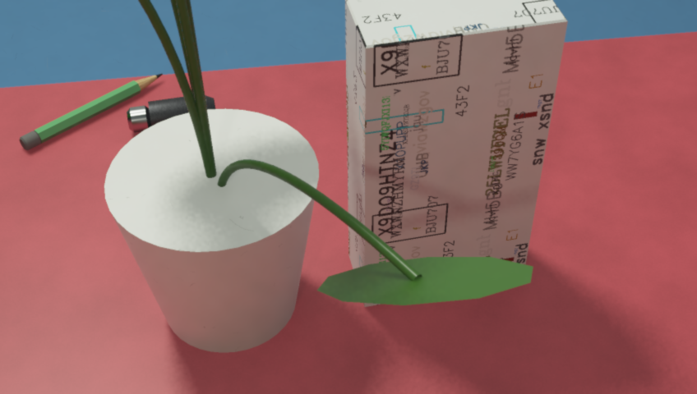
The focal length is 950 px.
In this image, which is closer: the pencil at (85, 112) or the box at (448, 123)?
Answer: the box
I'd like to know which is nearer the camera: the spot at pixel (305, 11) or the spot at pixel (467, 272).
Answer: the spot at pixel (467, 272)
depth from camera for the spot at pixel (182, 81)
Use centimeters.
Answer: 39.7 centimeters
For this image, determine the depth of the spot at pixel (71, 191). Use centimeters.
Answer: 56.4 centimeters
Please tell me the depth of the spot at pixel (507, 80) as seen from the camera. Use centimeters.
Answer: 41.3 centimeters
Estimate the camera's range to the spot at pixel (561, 96). Use centimeters.
Answer: 62.7 centimeters
